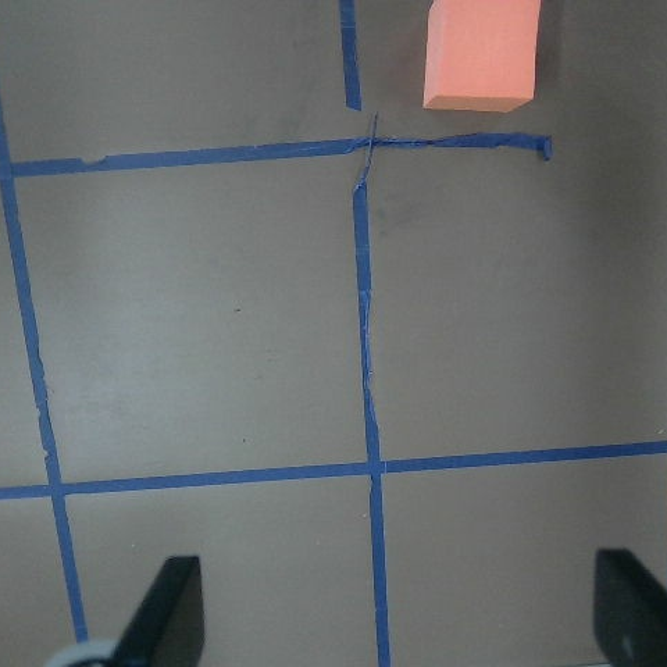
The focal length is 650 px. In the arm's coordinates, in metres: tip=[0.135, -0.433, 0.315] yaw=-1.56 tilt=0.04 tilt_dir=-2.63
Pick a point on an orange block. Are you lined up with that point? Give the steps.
Orange block: at (480, 40)
Where the gripper would land: (357, 353)
Gap right in the picture ≈ 0.075 m
Gap up in the picture ≈ 0.198 m
Picture right, in the arm's axes = (cos(yaw), sin(yaw)) = (cos(-1.56), sin(-1.56)) = (0.011, -1.000)
Picture up, in the arm's axes = (-sin(yaw), cos(yaw)) = (1.000, 0.011)
Move = gap right × picture right + gap up × picture up = 0.075 × (0.011, -1.000) + 0.198 × (1.000, 0.011) = (0.199, -0.073) m
New position = tip + move = (0.135, -0.433) + (0.199, -0.073) = (0.334, -0.506) m
Length of the move = √(0.199² + (-0.073)²) = 0.212 m
Lined up (within 0.02 m)? 0.212 ≥ 0.02, so no
